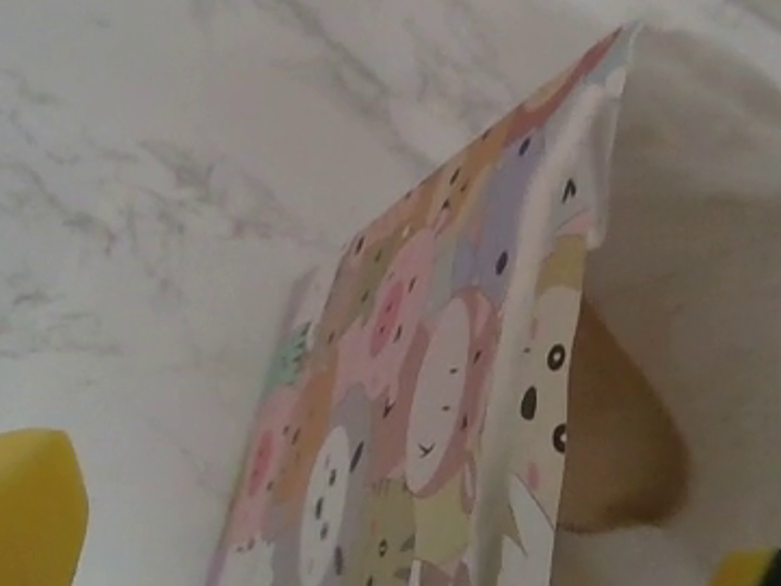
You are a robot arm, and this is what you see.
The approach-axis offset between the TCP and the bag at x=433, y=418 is 7.2 centimetres.
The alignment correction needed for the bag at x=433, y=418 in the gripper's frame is 0.1 centimetres to the left and 5.6 centimetres down.
